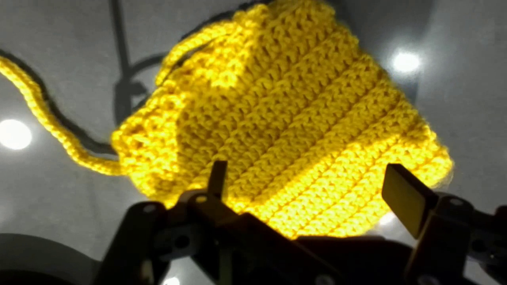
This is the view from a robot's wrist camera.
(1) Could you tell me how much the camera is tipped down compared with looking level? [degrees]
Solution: ~71°
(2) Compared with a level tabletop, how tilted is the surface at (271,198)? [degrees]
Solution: ~3°
